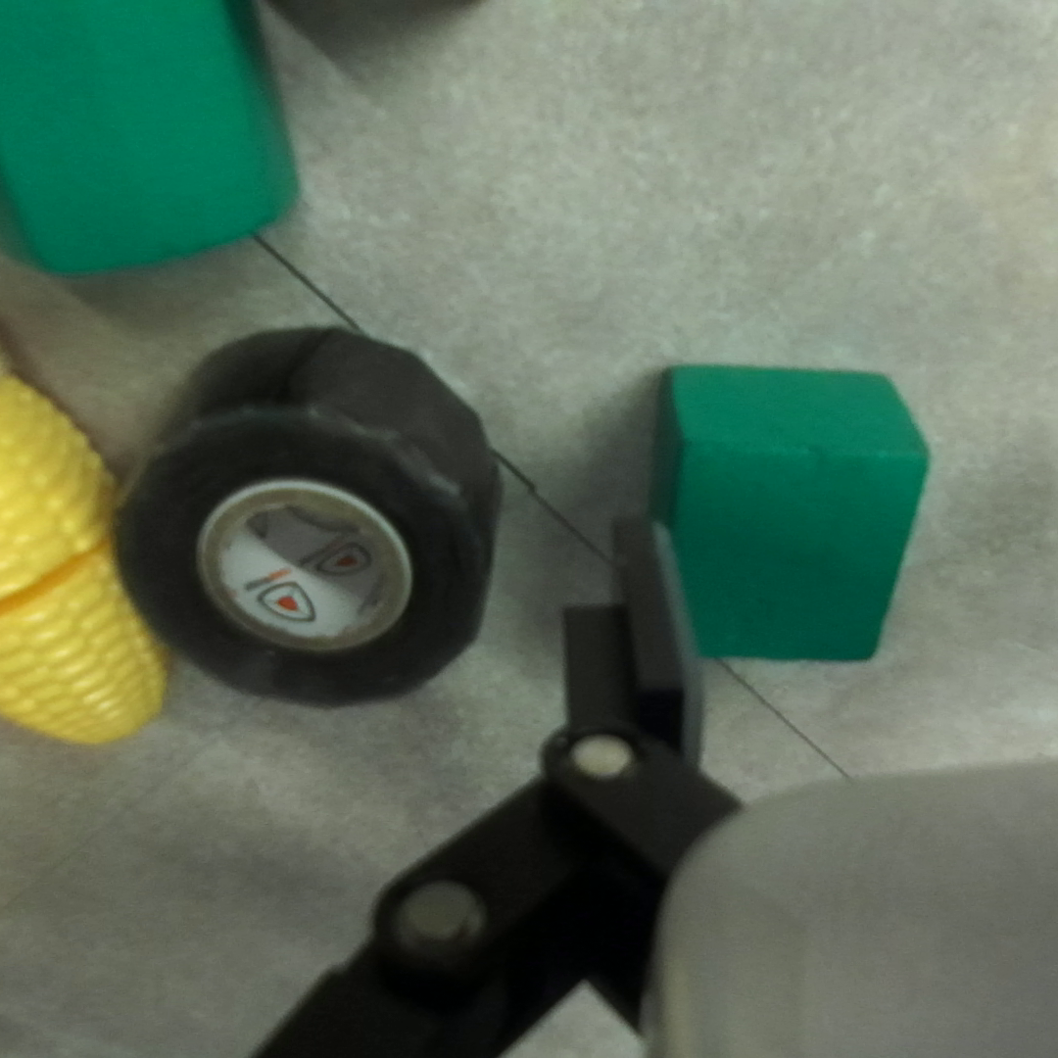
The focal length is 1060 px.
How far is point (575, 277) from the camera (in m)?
0.16
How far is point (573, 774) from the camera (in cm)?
10.8
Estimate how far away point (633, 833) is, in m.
0.10
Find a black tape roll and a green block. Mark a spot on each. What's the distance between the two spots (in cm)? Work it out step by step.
Black tape roll: at (322, 475), depth ≈ 14.5 cm
Green block: at (793, 446), depth ≈ 14.9 cm
Gap across the image ≈ 6.5 cm
Depth gap = 14.9 - 14.5 = 0.4 cm
Distance = √(gap across the image² + depth gap²) = √(6.5² + 0.4²) = 6.5 cm
